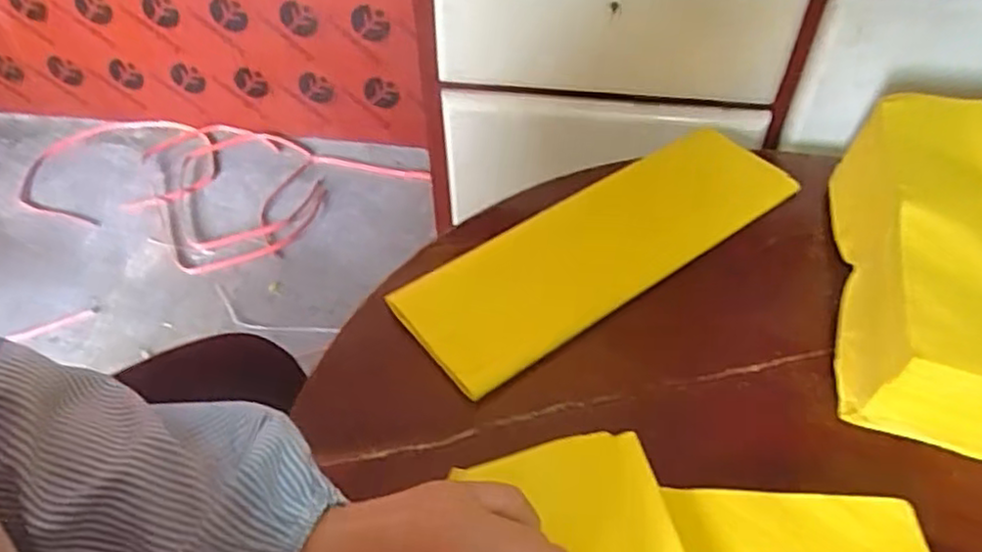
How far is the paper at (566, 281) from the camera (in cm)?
54.8
